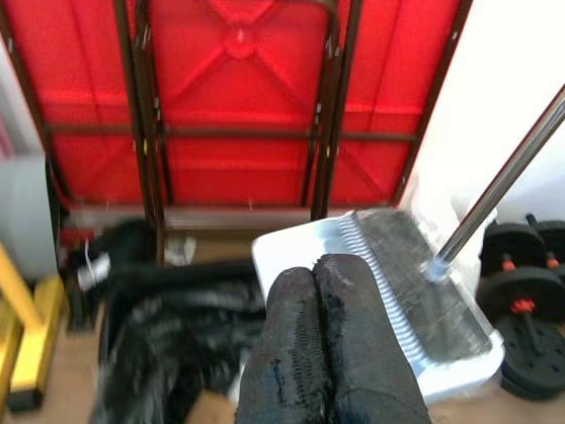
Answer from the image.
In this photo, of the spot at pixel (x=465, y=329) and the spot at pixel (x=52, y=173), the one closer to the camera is the spot at pixel (x=465, y=329).
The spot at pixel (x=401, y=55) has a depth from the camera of 32.9 in.
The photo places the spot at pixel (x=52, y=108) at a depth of 33.5 in.
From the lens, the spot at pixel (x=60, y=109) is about 33.6 in away.
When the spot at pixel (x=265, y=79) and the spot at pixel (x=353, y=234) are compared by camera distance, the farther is the spot at pixel (x=265, y=79).
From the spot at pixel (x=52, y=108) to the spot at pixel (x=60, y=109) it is 0.6 in.
